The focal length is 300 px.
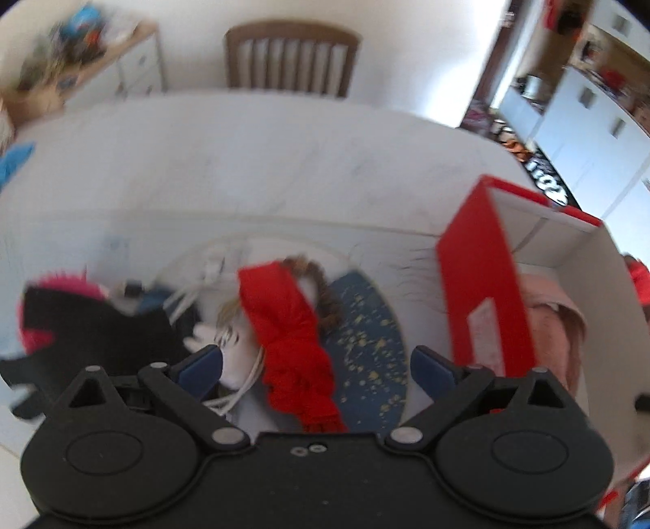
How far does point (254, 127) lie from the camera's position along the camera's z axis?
1.316ft

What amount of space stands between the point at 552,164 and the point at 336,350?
2.573 m

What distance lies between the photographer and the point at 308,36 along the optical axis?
0.795 m

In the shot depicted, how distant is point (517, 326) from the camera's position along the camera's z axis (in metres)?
0.165

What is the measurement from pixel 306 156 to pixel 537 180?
2.352 m

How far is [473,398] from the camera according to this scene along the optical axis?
72mm

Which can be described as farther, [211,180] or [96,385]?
[211,180]

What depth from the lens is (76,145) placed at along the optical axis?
36.2 cm

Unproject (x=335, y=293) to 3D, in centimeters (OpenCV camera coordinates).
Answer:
(1.5, 1.5, 27.8)

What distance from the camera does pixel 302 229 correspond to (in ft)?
1.025

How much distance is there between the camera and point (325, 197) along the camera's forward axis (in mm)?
340

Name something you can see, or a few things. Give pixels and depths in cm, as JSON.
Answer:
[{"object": "blue mat", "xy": [366, 338], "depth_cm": 25.9}, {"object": "red cloth", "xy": [293, 326], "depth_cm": 20.9}]

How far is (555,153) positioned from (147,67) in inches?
105.44

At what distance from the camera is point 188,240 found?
0.289 meters

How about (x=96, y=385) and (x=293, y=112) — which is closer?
(x=96, y=385)

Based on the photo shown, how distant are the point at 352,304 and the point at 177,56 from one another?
1245mm

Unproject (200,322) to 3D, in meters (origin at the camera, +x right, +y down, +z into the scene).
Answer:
(-0.101, 0.038, 0.241)

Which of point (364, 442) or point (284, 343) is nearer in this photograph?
point (364, 442)
